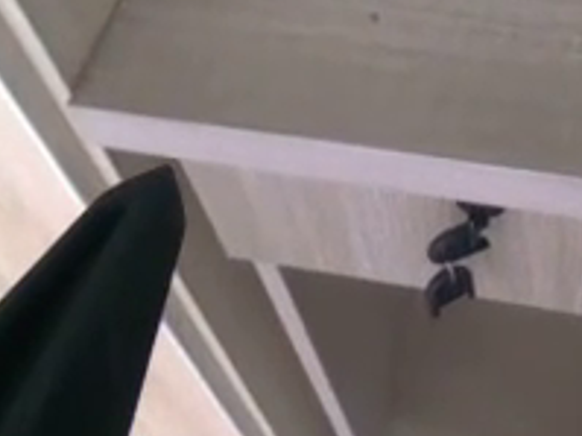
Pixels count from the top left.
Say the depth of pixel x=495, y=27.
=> 15.1 in.
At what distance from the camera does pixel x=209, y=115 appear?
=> Maybe 15.2 in.
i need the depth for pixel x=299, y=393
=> 29.1 in.
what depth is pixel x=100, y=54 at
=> Pixel x=100, y=54 sits about 16.3 in away.
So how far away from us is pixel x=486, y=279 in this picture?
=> Somewhere near 17.7 in.
